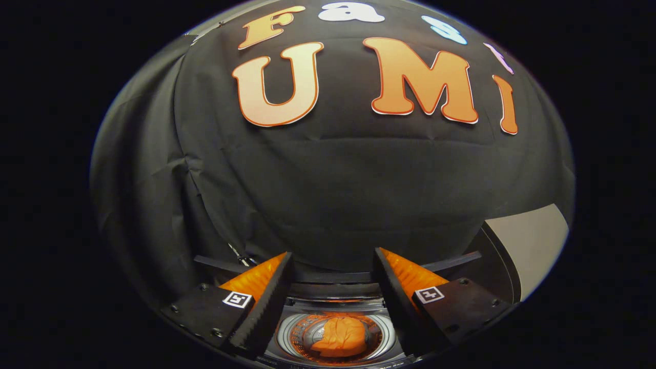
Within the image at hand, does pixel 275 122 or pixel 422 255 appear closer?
pixel 275 122

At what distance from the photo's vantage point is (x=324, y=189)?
1.821 feet

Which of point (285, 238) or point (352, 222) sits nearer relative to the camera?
point (352, 222)

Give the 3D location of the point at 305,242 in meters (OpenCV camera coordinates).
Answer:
(-0.125, 0.296, 0.717)

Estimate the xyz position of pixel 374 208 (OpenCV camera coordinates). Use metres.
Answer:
(0.149, 0.087, 0.566)

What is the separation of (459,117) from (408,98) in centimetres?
19.2

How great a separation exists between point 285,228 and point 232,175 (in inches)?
13.59

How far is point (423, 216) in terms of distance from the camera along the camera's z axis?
558 mm

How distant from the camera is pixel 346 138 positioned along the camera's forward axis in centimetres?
45.6

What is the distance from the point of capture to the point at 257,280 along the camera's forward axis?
89mm

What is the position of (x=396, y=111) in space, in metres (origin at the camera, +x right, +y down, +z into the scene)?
(0.179, -0.240, 0.391)

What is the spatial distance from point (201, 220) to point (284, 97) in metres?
0.678

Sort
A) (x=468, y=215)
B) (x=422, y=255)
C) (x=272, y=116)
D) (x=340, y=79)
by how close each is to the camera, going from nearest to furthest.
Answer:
1. (x=340, y=79)
2. (x=272, y=116)
3. (x=468, y=215)
4. (x=422, y=255)

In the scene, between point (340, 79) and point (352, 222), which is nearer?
point (340, 79)

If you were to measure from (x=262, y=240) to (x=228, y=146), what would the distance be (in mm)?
552

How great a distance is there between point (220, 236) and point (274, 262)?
74.3cm

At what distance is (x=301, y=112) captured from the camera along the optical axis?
43.0cm

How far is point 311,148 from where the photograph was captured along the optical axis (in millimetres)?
486

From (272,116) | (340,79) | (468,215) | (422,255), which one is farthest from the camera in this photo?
(422,255)

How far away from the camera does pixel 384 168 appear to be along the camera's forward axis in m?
0.488

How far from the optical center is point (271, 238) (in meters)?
0.748

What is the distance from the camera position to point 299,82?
0.380 meters

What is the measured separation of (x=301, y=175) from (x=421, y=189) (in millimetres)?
410
